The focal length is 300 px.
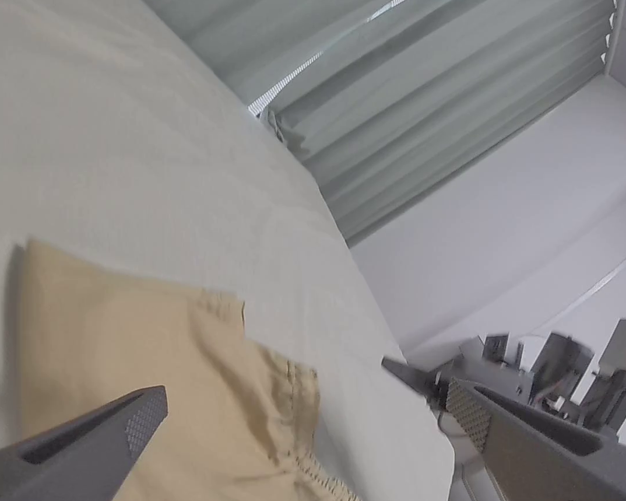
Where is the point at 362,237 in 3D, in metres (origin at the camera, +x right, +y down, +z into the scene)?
(0.367, -0.100, 2.242)

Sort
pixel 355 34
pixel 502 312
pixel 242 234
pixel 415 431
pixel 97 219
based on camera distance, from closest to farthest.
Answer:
pixel 97 219, pixel 242 234, pixel 415 431, pixel 355 34, pixel 502 312

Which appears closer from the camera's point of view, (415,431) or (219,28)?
(415,431)

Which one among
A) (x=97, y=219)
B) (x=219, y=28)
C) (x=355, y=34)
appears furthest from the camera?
(x=355, y=34)

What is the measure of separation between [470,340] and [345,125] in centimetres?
177.4

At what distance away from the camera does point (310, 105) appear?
4.188 ft

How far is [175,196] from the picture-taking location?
1.118 ft

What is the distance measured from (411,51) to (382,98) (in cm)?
26.5

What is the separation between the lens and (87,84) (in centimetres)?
27.4

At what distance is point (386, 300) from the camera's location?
212.8 cm

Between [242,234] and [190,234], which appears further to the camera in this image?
[242,234]

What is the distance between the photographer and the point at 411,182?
1.95 meters

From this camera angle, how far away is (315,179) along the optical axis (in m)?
1.73

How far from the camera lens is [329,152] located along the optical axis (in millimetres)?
1580

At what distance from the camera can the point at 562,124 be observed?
180.5 centimetres

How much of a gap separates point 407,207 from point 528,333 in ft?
4.51

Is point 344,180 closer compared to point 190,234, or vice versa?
point 190,234

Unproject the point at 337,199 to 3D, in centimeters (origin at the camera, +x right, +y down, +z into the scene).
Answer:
(15.0, -31.3, 184.8)

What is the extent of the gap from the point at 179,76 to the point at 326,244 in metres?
0.64

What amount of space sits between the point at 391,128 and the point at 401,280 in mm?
1053

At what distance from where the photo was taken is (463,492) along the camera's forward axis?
1696 millimetres

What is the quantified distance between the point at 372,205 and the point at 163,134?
1737mm

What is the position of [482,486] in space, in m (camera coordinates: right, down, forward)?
(1.216, 1.684, 1.656)
